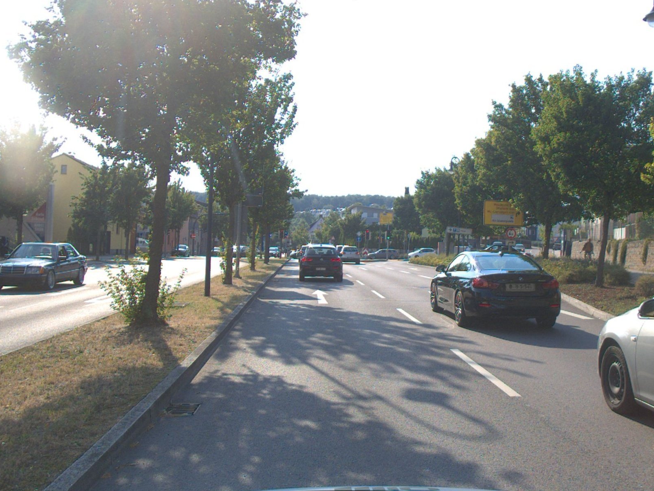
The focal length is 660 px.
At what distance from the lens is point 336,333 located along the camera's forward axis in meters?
11.4

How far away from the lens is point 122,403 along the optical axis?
5704 millimetres

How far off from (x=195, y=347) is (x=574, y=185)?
15585mm

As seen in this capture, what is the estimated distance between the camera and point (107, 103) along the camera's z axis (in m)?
8.80

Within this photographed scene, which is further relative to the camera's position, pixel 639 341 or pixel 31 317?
pixel 31 317

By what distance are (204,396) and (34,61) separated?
515cm

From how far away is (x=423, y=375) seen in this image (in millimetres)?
7747

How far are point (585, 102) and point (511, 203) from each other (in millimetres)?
12547

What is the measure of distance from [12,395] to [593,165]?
1868 cm

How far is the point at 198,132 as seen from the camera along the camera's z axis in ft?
33.4

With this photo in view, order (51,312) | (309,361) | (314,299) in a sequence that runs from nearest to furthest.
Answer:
(309,361)
(51,312)
(314,299)

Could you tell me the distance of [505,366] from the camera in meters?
8.41

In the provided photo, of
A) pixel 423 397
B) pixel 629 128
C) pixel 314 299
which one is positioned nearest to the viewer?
pixel 423 397

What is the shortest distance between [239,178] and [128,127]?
40.5 ft

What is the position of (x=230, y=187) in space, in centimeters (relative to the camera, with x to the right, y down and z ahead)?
(-308, -177, 2127)

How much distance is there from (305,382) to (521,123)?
25179 millimetres

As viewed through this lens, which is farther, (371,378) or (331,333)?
(331,333)

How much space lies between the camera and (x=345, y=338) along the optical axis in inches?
424

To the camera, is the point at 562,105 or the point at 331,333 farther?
the point at 562,105

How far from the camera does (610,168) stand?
2191 centimetres

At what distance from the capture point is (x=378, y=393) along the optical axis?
682 cm

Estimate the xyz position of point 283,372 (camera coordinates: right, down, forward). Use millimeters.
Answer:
(-514, 1434, 7881)

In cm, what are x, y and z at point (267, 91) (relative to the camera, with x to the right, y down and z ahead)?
(-178, -438, 1975)
